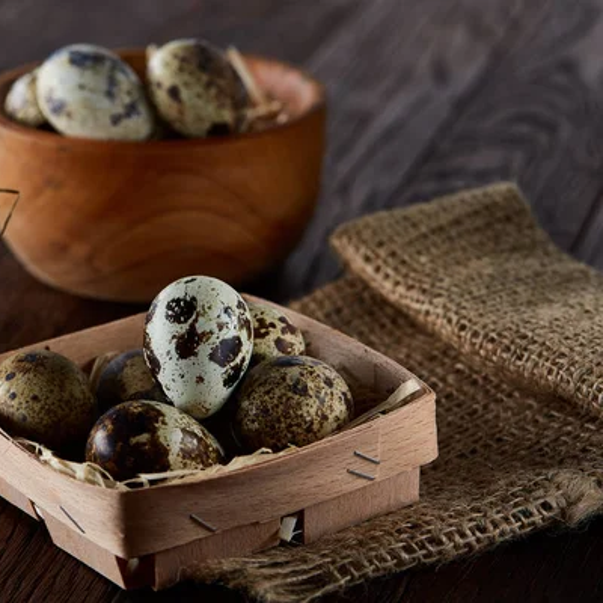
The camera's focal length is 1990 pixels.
[request] Say how far the speckled quail egg at (149, 440) is from the wooden bowl rim at (137, 145). Measure in inches. Digits only.
[reply] 5.7
[request] Say how far point (76, 477) is from point (449, 228). Measure in inches. Digits only.
[reply] 7.8
[request] Say how far point (235, 434) is from point (400, 282). Measure in inches. Digits only.
[reply] 4.7
[request] please estimate depth for the wooden bowl rim
Measure in inches. Digits only.
[reply] 22.5
[request] How far away does the speckled quail egg at (149, 440) sit from the point where this was shot? Measure in inches. Digits only.
[reply] 17.6
